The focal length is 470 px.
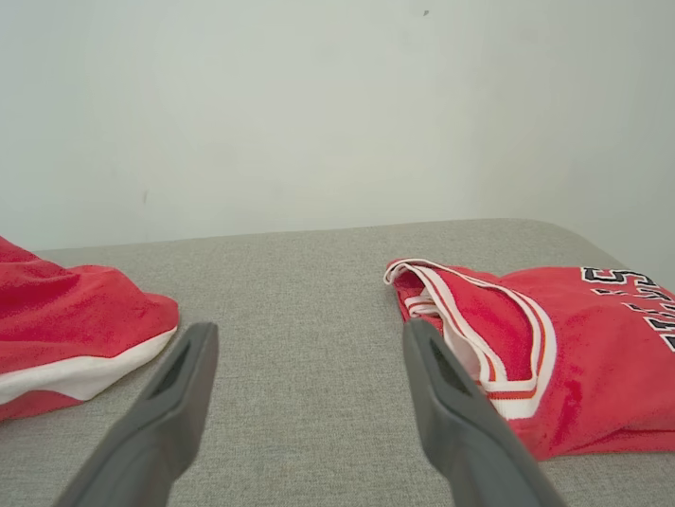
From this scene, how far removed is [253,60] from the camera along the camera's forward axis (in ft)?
1.958

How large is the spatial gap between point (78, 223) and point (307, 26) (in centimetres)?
40.4

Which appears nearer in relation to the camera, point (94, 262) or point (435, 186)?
point (94, 262)

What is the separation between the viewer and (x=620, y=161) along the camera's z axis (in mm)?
688

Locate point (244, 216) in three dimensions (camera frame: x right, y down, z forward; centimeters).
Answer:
(-13.3, -5.2, 66.9)

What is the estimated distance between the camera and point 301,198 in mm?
668

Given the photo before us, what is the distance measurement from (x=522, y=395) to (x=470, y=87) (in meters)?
0.526

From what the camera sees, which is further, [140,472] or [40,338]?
[40,338]

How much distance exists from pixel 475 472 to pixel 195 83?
0.616 metres

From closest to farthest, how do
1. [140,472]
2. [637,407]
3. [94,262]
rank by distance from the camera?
[140,472], [637,407], [94,262]

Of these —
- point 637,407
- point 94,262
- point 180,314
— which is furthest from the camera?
point 94,262

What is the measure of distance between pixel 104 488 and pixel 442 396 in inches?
2.27

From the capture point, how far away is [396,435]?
0.229 meters

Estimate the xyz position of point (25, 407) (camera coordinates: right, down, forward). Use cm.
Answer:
(-17.2, 8.3, 23.6)

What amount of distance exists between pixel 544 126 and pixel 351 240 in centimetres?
36.8

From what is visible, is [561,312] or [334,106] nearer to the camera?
[561,312]

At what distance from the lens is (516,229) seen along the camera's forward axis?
492 mm

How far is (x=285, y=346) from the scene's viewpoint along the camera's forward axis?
0.961ft

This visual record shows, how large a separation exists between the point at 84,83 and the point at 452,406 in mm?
648

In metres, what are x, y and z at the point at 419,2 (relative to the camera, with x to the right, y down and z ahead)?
(0.097, -0.295, 0.591)

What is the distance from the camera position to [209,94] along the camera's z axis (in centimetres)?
60.5

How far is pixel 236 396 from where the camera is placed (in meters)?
0.252

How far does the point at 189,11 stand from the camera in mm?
570
